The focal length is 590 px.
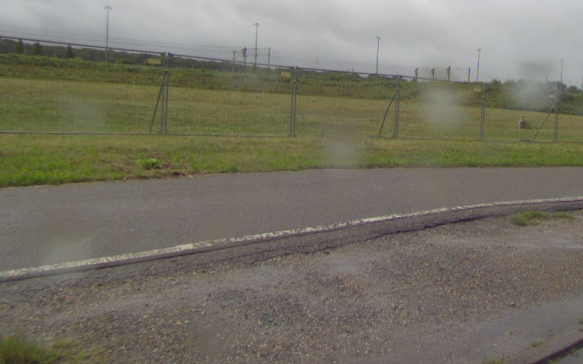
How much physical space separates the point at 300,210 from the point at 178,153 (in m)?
3.80

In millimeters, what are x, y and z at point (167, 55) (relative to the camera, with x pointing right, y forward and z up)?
(-2814, 13641, 2812)

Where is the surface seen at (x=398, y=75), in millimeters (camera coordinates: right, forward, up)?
(3225, 17180, 3062)

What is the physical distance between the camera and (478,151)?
13.3m

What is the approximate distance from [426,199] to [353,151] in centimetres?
426

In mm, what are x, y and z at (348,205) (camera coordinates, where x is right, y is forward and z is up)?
(692, 6994, -265)

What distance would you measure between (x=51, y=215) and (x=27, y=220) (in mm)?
273

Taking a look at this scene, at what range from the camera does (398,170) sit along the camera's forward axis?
32.9ft

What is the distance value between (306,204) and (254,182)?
3.98 ft

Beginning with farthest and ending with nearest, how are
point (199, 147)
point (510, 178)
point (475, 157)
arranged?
point (475, 157) > point (199, 147) > point (510, 178)

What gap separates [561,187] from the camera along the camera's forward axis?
9.52m

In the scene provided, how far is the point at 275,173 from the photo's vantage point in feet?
28.5

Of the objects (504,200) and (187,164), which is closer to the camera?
(504,200)

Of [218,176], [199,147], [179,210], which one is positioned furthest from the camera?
[199,147]

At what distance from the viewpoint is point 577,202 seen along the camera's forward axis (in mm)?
8446

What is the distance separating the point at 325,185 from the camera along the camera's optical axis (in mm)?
8043

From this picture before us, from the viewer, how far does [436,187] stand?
851 centimetres

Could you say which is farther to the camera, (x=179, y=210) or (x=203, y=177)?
(x=203, y=177)

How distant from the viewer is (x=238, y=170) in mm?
8799

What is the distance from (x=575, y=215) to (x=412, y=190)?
2.24 m

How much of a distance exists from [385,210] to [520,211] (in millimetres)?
2058

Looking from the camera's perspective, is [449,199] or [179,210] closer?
[179,210]

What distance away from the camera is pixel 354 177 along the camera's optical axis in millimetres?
8904
